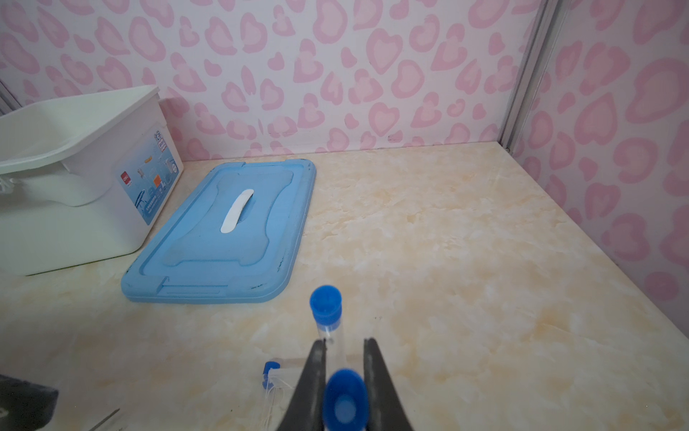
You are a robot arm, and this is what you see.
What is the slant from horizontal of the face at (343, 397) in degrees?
41

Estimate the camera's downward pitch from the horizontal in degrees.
40

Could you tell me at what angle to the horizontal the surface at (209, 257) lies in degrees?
2

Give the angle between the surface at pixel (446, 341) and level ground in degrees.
0

